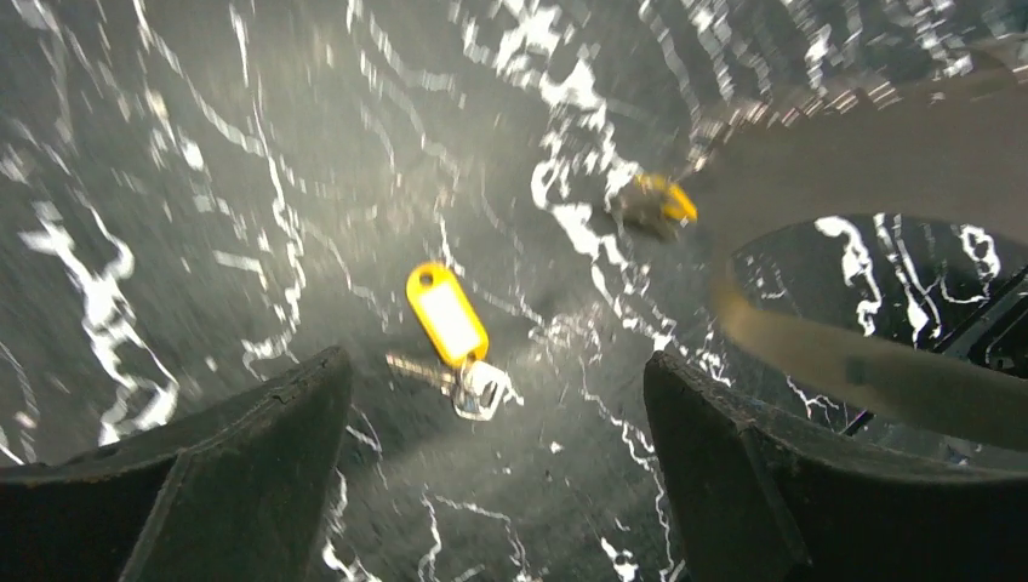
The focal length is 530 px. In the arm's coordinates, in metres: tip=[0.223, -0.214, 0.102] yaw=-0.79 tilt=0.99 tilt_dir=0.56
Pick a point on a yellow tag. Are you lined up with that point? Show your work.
Yellow tag: pixel (437, 297)
Spot straight below the gripper: (436, 349)
Offset right in the picture ≈ 0.000 m
Offset up in the picture ≈ 0.023 m
Picture right, in the arm's axes = (cos(yaw), sin(yaw)) = (cos(-0.79), sin(-0.79)) = (0.704, -0.710)
Picture up, in the arm's axes = (-sin(yaw), cos(yaw)) = (0.710, 0.704)
Move = offset right × picture right + offset up × picture up = 0.000 × (0.704, -0.710) + 0.023 × (0.710, 0.704) = (0.016, 0.016) m
Target = tip + move = (0.223, -0.214) + (0.016, 0.016) = (0.239, -0.198) m
Distance to move = √(0.016² + 0.016²) = 0.023 m
Lined up (within 0.02 m)? 0.023 ≥ 0.02, so no
